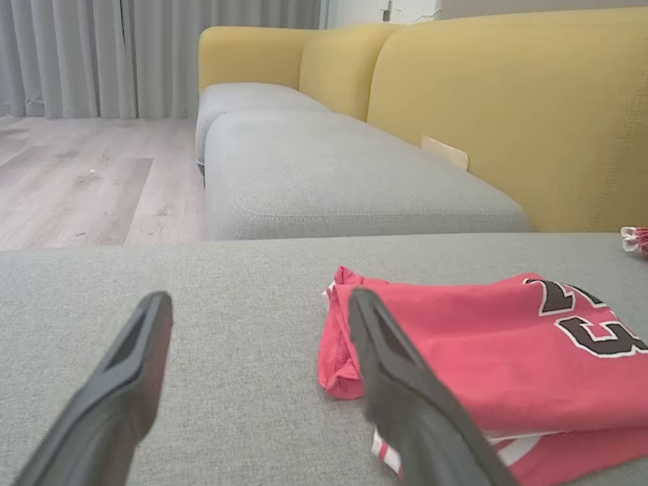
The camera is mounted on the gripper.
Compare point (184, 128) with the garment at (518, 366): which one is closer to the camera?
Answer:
Looks like the garment at (518, 366).
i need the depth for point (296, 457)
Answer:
0.25 m, roughly.
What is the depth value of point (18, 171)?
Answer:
Maybe 1.99 m.
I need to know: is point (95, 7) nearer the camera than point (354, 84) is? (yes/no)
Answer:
No.
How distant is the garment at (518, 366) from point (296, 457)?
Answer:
Roughly 0.15 m in a straight line.
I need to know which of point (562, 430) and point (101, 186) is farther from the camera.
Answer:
Point (101, 186), I'd say.
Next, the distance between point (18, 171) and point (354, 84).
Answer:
roughly 1.60 m
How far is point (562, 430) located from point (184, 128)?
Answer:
Estimated: 3.33 m.
